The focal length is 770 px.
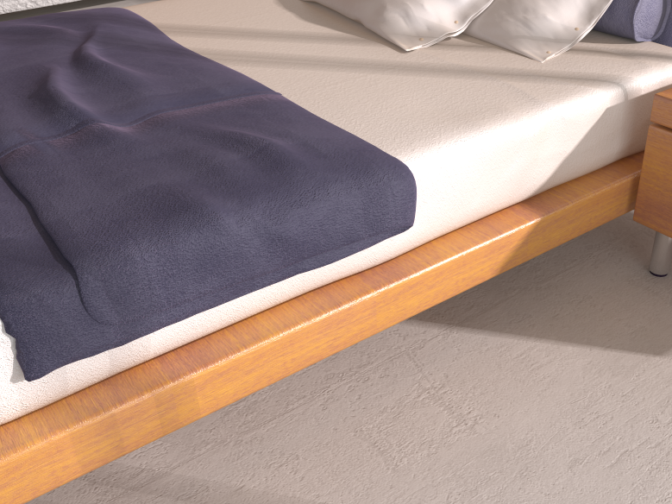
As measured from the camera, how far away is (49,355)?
1369 mm

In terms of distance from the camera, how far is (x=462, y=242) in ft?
6.23

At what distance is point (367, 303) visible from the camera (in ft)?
5.72

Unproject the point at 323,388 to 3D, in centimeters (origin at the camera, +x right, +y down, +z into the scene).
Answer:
(-3, 34, 193)

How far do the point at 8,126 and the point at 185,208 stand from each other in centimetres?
68

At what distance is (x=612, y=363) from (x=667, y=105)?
27.2 inches

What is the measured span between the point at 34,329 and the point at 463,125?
108cm

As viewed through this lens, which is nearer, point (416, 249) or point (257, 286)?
point (257, 286)

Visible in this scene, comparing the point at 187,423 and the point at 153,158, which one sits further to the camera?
the point at 153,158

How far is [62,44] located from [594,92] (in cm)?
165

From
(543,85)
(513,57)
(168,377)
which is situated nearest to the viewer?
(168,377)

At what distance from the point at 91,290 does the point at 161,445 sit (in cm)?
57

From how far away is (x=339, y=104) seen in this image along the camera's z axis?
2020mm

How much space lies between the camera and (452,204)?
1862 millimetres

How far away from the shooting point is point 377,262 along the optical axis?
1.80 m

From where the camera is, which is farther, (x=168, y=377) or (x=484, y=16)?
(x=484, y=16)

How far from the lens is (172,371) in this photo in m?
1.55

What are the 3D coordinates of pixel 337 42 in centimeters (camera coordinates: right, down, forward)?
(1, -68, 249)

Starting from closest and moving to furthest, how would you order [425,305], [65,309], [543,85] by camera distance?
[65,309], [425,305], [543,85]

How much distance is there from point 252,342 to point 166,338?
18cm

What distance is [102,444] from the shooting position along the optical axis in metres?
1.49

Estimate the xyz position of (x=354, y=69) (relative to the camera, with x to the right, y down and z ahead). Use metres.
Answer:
(0.06, -0.54, 2.26)

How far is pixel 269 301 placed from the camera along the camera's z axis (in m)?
1.66
